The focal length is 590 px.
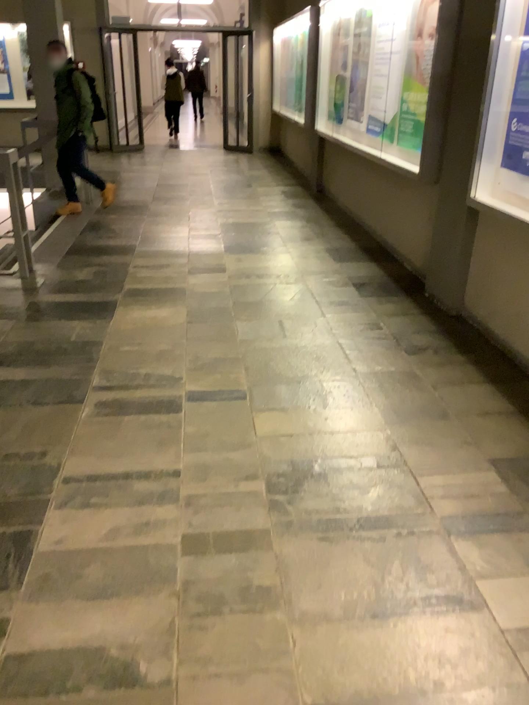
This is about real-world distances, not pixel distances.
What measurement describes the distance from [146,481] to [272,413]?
699 mm

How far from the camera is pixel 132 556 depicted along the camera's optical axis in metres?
1.84

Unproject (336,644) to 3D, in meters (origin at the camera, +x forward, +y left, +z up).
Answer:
(1.57, -0.19, -0.80)

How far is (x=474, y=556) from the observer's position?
6.14 ft

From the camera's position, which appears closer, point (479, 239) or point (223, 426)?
point (223, 426)

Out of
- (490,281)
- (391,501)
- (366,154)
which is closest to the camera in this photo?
(391,501)

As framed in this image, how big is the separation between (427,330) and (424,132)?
1.39 metres

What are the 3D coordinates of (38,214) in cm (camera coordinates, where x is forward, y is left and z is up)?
(469, 180, 104)

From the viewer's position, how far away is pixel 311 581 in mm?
1760

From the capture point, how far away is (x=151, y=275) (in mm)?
4359

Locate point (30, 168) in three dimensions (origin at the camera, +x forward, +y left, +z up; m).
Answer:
(4.31, 1.72, 1.30)

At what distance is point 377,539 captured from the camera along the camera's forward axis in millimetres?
1929

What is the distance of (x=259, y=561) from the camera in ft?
5.99

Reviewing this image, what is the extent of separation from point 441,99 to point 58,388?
291cm

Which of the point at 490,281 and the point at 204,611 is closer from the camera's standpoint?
the point at 204,611

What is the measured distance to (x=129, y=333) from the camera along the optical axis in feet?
11.2

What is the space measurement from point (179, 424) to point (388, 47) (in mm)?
3677

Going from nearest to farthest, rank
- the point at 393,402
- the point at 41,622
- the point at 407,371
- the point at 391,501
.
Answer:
the point at 41,622, the point at 391,501, the point at 393,402, the point at 407,371

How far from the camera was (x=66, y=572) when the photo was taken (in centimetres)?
177

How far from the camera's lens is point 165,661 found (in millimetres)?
1515

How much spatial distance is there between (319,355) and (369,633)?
1.77 m

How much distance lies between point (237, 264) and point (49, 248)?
1.57m

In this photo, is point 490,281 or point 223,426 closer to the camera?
point 223,426
